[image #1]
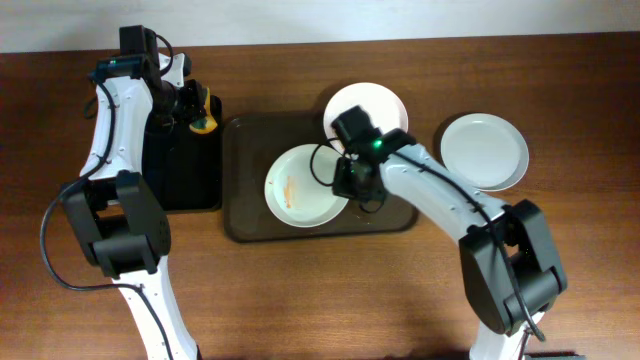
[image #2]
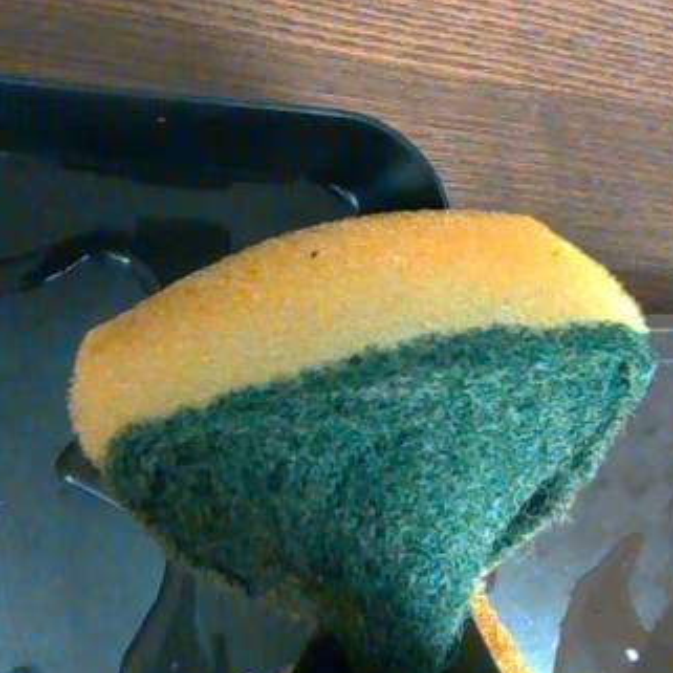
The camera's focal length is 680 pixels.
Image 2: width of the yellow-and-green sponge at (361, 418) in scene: 48 mm
